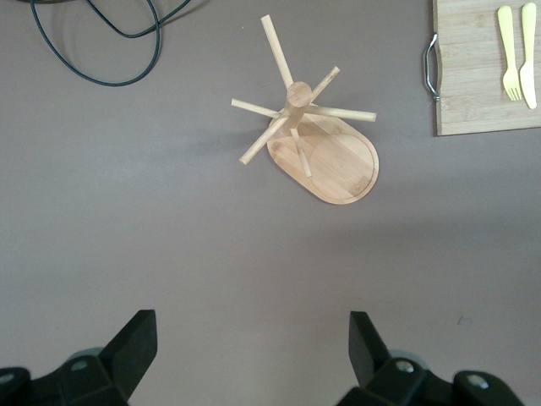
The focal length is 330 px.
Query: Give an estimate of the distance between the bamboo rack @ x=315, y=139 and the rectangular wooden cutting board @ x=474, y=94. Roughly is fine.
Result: 11 inches
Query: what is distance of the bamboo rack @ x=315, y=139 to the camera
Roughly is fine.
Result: 23 inches
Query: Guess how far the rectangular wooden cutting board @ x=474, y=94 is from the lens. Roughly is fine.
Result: 23 inches
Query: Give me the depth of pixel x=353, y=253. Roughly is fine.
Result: 25 inches
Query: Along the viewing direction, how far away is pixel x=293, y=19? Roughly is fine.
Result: 23 inches
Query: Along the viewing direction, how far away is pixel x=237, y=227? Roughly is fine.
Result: 24 inches
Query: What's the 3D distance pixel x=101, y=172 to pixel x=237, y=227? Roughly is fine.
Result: 11 inches
